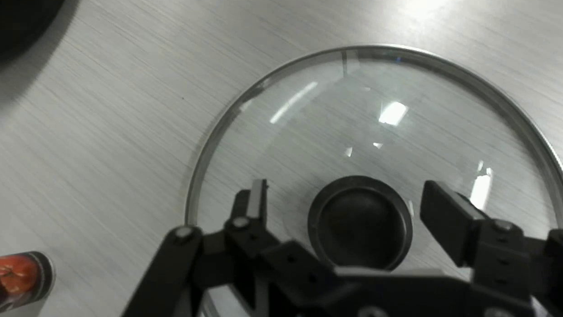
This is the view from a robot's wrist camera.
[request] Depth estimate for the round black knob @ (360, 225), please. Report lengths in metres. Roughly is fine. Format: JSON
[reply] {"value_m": 0.20}
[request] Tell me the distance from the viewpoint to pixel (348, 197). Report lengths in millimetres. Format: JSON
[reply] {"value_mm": 203}
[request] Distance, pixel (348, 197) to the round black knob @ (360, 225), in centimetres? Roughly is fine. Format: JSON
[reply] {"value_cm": 2}
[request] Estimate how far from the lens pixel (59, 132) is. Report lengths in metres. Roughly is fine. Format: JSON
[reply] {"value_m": 0.29}
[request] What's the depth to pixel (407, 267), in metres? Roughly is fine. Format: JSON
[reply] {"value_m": 0.22}
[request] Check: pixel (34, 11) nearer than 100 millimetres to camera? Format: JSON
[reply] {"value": false}
